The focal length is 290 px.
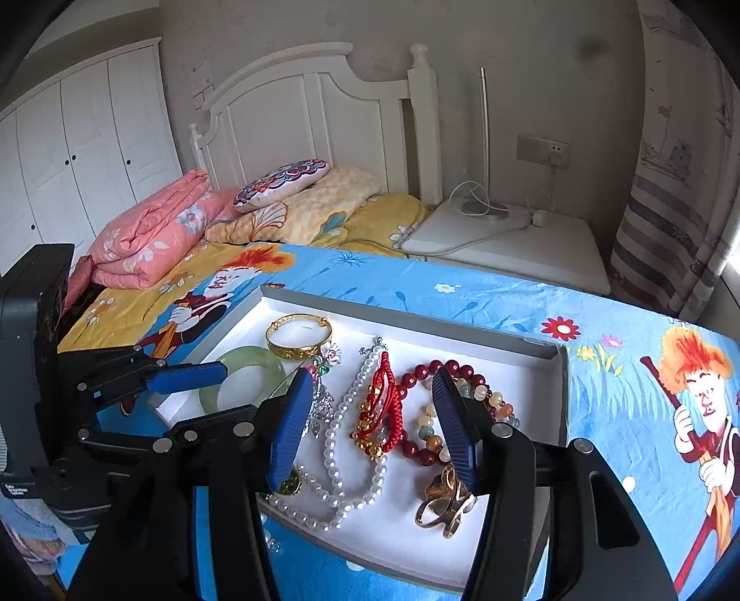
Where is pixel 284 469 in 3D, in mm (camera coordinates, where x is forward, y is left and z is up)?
(71, 26, -48)

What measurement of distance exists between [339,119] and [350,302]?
38.83 inches

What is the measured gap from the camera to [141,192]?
145.2cm

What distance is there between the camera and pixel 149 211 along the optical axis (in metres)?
0.781

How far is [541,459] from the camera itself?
0.065 meters

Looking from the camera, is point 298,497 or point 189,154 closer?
point 298,497

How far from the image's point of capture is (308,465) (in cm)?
16.3

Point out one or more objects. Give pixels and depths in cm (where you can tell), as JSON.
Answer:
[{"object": "green jade bangle", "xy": [252, 354]}, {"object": "gold bangle", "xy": [299, 340]}, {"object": "beaded bracelet", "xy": [415, 376]}, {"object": "pearl necklace", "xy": [330, 453]}, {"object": "white tray", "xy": [416, 319], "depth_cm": 22.3}, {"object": "blue cartoon bedsheet", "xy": [625, 370]}]

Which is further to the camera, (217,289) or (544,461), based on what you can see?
(217,289)

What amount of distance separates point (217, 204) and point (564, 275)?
126.8cm

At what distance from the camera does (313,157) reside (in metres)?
1.083

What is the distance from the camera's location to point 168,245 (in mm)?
825

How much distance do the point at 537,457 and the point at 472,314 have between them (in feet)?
0.665

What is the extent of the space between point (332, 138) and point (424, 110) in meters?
0.405

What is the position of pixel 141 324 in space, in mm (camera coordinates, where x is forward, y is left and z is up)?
(640, 688, -56)

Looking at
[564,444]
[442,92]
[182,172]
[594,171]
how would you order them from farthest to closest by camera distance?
[182,172] > [442,92] > [594,171] > [564,444]

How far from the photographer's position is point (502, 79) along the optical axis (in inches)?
23.70

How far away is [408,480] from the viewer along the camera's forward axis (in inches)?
5.92
